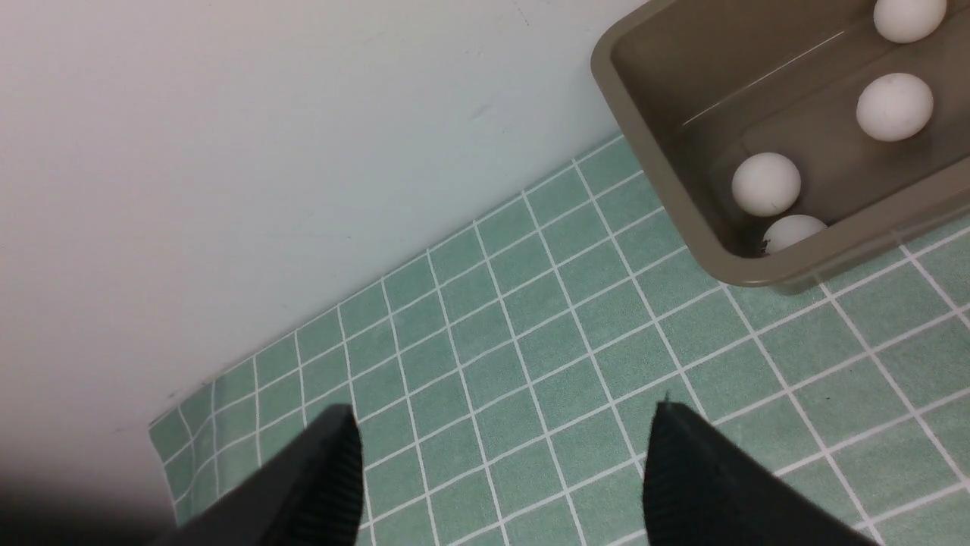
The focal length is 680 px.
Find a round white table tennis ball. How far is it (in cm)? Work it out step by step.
Pixel: (766, 184)
Edges: (766, 152), (766, 216)
Size in pixels = 216 − 152 = 64 px
Real size ≈ 4.0 cm
Distance = focal length × real size ÷ size in pixels = 680 × 4.0 ÷ 64 = 42.5 cm
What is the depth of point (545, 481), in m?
0.436
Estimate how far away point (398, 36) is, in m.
0.424
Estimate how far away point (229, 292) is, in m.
0.561
